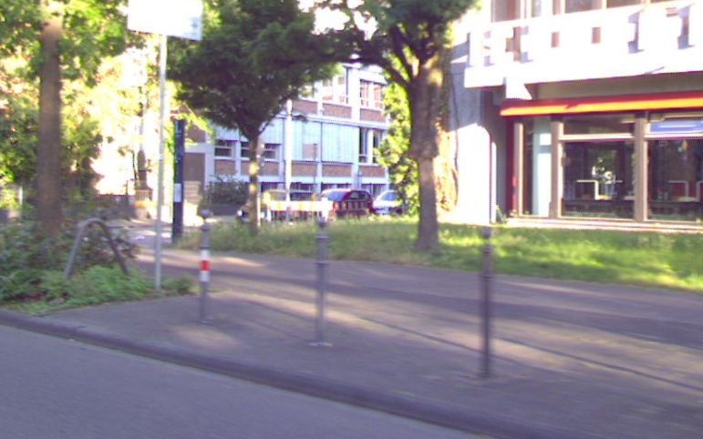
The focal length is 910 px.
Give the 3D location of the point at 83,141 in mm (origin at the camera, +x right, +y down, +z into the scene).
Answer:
(-9697, -2807, 33394)

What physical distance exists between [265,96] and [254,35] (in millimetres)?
1330

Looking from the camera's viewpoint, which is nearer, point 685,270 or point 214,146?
point 685,270

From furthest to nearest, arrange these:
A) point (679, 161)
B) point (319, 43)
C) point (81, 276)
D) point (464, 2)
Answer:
point (679, 161) > point (319, 43) > point (464, 2) > point (81, 276)

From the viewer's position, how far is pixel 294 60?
1594 cm

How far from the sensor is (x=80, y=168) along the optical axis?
1435 inches

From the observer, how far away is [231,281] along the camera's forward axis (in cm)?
1245

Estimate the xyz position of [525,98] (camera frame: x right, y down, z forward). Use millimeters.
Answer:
(4515, -3030, 23154)

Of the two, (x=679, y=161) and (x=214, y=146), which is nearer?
(x=679, y=161)

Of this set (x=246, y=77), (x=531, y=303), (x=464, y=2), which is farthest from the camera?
(x=246, y=77)

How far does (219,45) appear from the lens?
17.5m

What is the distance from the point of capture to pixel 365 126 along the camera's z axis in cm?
6369

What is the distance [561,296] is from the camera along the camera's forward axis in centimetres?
1078

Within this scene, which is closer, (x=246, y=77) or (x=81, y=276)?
(x=81, y=276)

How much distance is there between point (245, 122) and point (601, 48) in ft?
28.7

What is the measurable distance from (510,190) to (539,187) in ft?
7.08

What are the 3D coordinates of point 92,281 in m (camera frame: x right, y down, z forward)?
(-2.96, 0.68, 10.65)

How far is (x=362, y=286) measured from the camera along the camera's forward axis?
11814 millimetres

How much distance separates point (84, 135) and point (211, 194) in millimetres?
9911

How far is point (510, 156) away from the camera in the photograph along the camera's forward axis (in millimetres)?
26448

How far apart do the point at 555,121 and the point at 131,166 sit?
25.4m

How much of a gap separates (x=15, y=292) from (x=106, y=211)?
249cm

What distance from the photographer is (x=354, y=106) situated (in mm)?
62420
